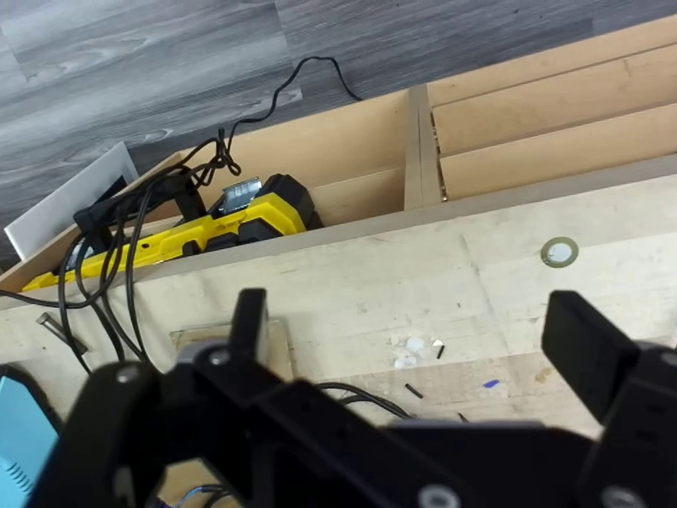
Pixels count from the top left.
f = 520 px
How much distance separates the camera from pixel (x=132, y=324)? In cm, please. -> about 47 cm
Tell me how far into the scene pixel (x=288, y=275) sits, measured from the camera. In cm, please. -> about 44 cm
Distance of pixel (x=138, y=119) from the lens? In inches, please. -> about 53 in
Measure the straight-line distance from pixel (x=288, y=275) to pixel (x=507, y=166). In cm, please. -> about 39 cm
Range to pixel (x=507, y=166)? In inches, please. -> about 27 in
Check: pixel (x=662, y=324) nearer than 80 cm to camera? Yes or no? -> yes
